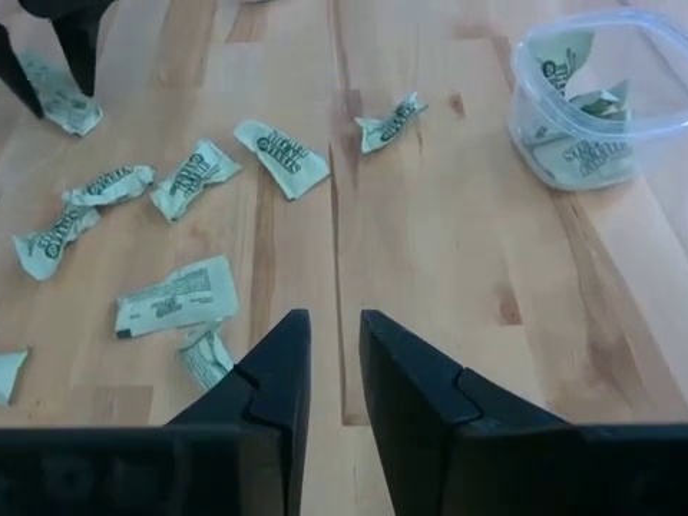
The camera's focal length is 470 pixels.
Tell me the distance from the viewpoint to pixel <99, 283>. (Unit: mm) Answer in a sentence. -> From the viewpoint of this photo, pixel <99, 283> is 239 millimetres away.
Kindly provide the distance between pixel <99, 283> and pixel <197, 225>. (Unit: mm) Answer in a sentence. -> Taking depth into account, pixel <99, 283> and pixel <197, 225> are 61 millimetres apart.
Camera-to-pixel <515, 139> range? (Unit: mm) Tell me briefly. -> In camera coordinates, pixel <515, 139> has a depth of 284 millimetres.
Find the distance between pixel <197, 225> and the camera. (Unit: mm) Tell me briefly. -> The z-distance from the camera to pixel <197, 225> is 259 millimetres.
Camera distance of pixel <585, 410>? (Unit: mm) Tell me briefly. -> The z-distance from the camera to pixel <585, 410> is 208 millimetres.
Kindly provide the distance between pixel <336, 346> and pixel <515, 139>. (Unit: mm) Answer in a sentence. -> The direct distance between pixel <336, 346> and pixel <515, 139> works out to 164 millimetres.
camera to pixel <336, 346> distance pls
(Unit: mm) Answer in a sentence. -> As far as I can tell, pixel <336, 346> is 222 millimetres from the camera.
Estimate depth: pixel <0, 414>. (Unit: mm) Tell me briefly. -> Pixel <0, 414> is at a depth of 203 millimetres.
